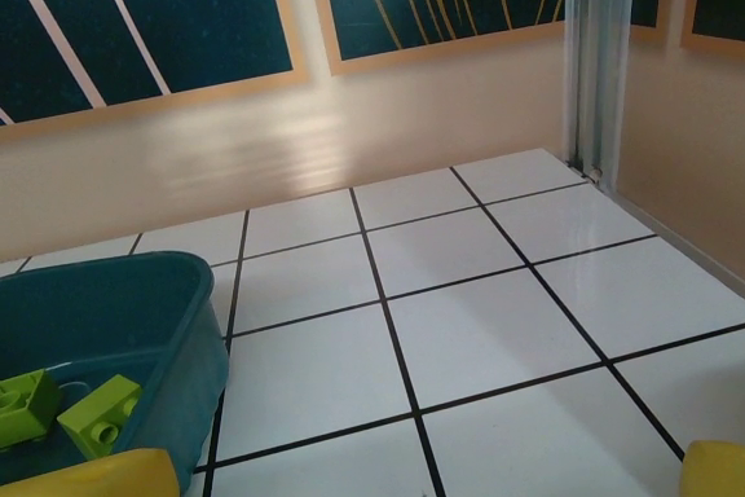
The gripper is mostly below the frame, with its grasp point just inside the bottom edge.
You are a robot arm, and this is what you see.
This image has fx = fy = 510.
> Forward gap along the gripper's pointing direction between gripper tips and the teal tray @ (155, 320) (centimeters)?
~18.8 cm
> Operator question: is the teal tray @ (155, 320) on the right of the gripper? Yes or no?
No
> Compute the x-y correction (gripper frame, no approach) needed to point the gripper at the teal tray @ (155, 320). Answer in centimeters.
15.4 cm left / 7.9 cm down
